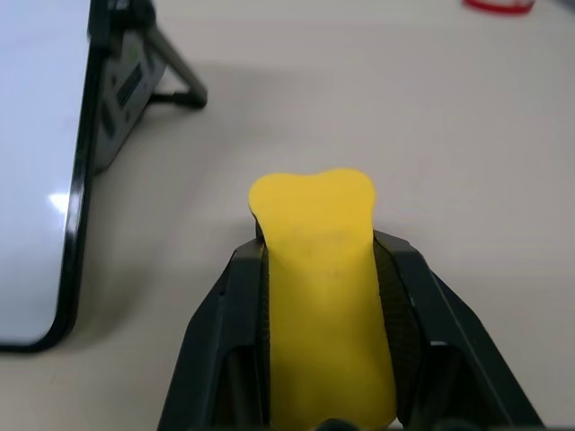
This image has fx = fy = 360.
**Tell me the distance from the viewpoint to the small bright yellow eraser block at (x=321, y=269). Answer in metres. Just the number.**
0.088

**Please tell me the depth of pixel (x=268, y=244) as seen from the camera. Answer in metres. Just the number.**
0.091

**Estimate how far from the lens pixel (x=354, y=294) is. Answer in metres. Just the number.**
0.084

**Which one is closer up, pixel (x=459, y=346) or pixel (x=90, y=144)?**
pixel (x=459, y=346)

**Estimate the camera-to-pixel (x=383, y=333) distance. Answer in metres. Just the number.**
0.080

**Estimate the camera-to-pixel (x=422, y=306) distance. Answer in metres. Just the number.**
0.064

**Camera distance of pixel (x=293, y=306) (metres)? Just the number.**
0.084

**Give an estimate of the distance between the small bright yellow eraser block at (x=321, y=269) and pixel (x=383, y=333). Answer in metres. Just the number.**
0.020

